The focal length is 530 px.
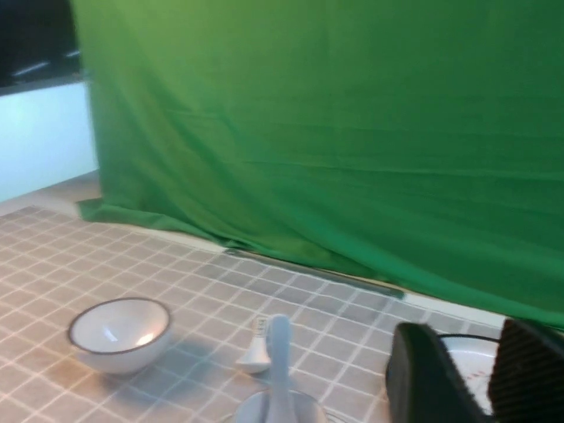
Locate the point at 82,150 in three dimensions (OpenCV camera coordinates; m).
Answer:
(-0.752, -0.232, 2.006)

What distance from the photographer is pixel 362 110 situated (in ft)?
2.330

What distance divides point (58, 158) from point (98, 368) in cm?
154.2

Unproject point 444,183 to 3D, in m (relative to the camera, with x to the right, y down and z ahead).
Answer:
(0.207, -0.036, 0.687)

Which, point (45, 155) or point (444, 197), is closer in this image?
point (444, 197)

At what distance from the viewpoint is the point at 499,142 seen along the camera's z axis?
2.103ft

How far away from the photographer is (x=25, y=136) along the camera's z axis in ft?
5.878

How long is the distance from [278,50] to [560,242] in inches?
17.19

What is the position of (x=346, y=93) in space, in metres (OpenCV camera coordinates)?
(0.085, -0.158, 0.715)

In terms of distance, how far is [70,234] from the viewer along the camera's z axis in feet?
3.086

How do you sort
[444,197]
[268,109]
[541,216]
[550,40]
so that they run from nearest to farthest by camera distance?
[550,40]
[541,216]
[444,197]
[268,109]

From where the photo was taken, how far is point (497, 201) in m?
0.662

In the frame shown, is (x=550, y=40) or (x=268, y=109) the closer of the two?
(x=550, y=40)

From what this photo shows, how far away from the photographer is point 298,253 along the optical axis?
0.820 m

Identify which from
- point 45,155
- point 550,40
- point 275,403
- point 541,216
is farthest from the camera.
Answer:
point 45,155

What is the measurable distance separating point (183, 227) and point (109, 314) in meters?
0.320

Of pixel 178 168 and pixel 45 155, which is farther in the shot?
pixel 45 155

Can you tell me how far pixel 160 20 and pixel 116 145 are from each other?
0.249m

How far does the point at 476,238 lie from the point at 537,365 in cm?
62.0

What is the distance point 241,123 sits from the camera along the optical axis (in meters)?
0.815

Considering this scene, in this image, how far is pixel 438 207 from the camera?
0.700 m

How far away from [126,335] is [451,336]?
37.2 cm

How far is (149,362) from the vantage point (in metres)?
0.566
